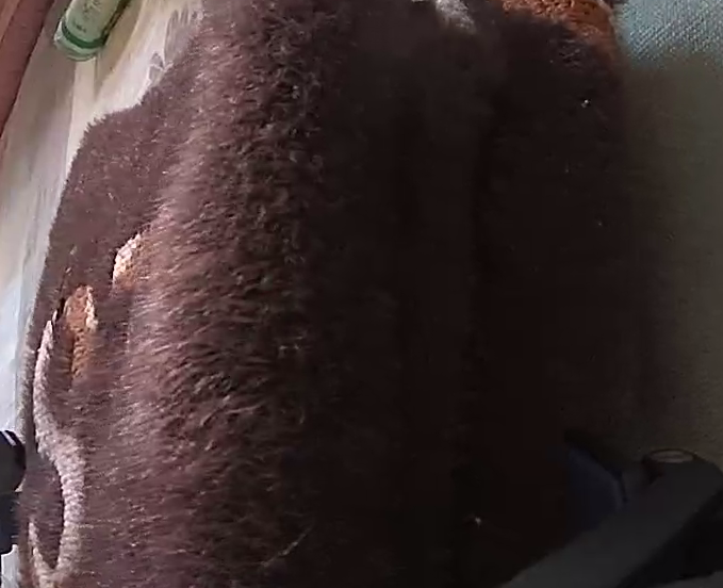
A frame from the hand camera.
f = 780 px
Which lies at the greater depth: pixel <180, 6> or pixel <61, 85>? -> pixel <61, 85>
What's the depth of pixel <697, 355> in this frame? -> 163mm
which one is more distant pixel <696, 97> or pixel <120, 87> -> pixel <120, 87>
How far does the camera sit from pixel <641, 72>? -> 186mm
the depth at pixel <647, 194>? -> 181mm
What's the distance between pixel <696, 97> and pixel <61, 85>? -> 895mm
